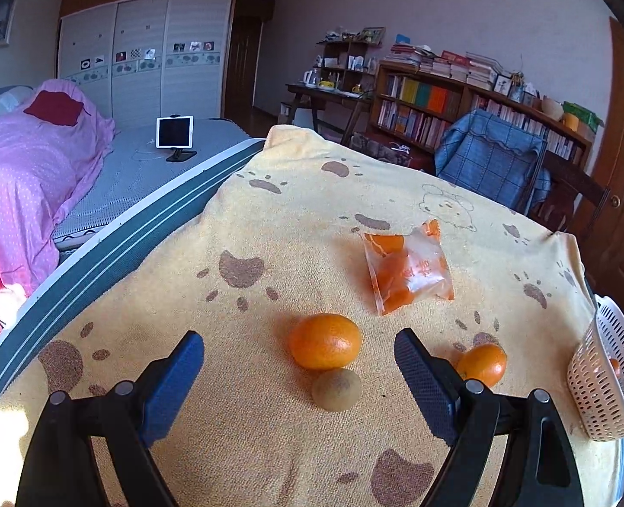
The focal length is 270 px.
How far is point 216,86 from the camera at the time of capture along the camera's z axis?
2.871 metres

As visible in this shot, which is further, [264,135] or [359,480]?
[264,135]

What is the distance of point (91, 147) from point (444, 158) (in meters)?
2.058

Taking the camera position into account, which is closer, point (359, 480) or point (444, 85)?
point (359, 480)

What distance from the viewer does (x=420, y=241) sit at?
212mm

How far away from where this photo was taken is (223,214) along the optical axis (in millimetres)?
261

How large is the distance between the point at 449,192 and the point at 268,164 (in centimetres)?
30.6

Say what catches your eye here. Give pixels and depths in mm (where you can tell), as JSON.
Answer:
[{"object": "white basket", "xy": [604, 389]}, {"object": "small brownish fruit", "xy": [336, 389], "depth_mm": 136}]

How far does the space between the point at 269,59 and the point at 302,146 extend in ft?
15.984

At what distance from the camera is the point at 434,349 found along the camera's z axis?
189 mm

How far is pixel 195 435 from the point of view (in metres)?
0.116

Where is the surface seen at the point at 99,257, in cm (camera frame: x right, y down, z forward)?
(-21.7, 0.3, 20.9)

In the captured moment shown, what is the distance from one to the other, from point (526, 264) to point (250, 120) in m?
4.190

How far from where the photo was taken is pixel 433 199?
1.244ft

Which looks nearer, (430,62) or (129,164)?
(129,164)

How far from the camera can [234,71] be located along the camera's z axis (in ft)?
13.565

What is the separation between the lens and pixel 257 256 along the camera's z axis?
0.777ft

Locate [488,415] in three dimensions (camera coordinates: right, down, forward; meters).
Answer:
(0.052, 0.047, 0.054)
